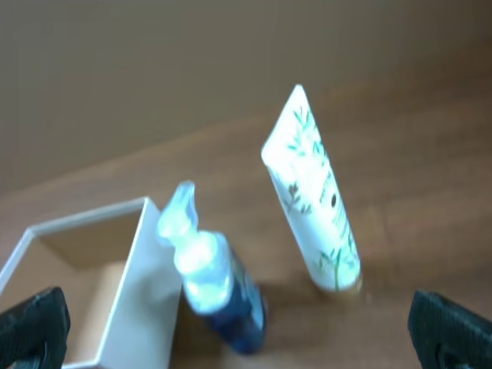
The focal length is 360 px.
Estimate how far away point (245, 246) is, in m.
0.446
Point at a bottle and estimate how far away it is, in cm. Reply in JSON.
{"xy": [223, 293], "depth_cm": 29.2}
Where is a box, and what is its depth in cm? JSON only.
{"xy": [91, 253], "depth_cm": 48.7}
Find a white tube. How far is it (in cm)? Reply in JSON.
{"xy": [293, 154], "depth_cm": 23.5}
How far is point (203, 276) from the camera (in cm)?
28.6
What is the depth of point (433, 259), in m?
0.349
